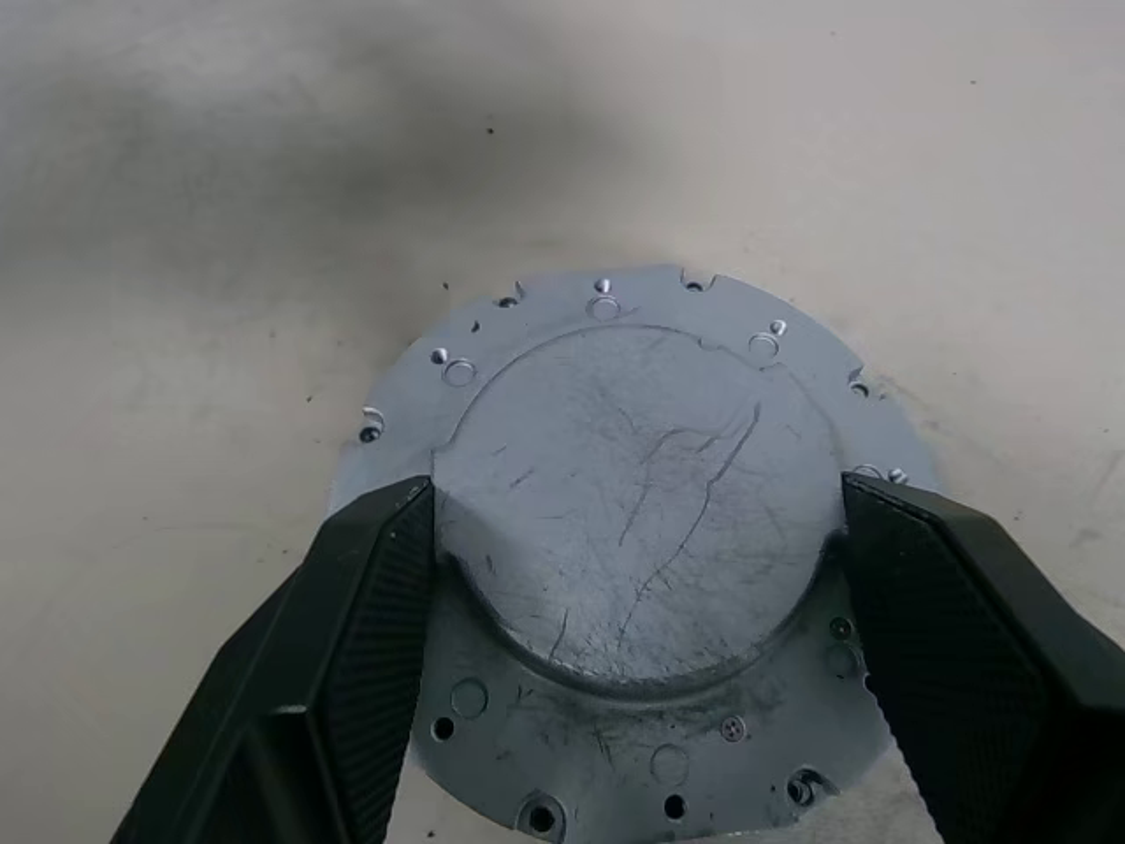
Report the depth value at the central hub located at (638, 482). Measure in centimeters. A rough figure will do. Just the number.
10
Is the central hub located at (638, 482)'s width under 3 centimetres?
nope
